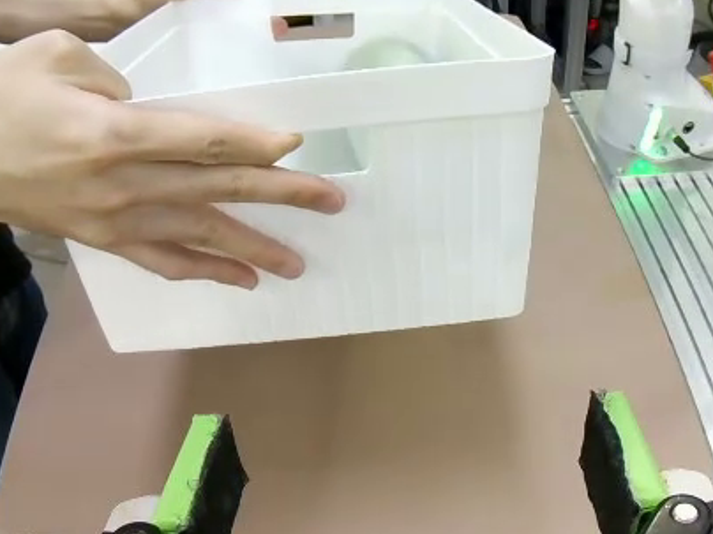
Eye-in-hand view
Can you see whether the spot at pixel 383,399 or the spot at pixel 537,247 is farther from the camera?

Measured from the camera, the farther of the spot at pixel 383,399 and the spot at pixel 537,247 is the spot at pixel 537,247.

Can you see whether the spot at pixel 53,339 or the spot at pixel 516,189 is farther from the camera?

Measured from the camera, the farther of the spot at pixel 53,339 and the spot at pixel 516,189 is the spot at pixel 53,339.

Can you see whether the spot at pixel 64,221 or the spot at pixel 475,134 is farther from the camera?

Measured from the camera, the farther of the spot at pixel 64,221 and the spot at pixel 475,134 is the spot at pixel 475,134.

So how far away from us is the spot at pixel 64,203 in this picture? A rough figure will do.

In camera coordinates, the spot at pixel 64,203 has a depth of 24 centimeters.

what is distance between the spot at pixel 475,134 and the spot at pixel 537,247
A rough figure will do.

In the real scene, the spot at pixel 475,134 and the spot at pixel 537,247 are separated by 34 centimeters, point to point.

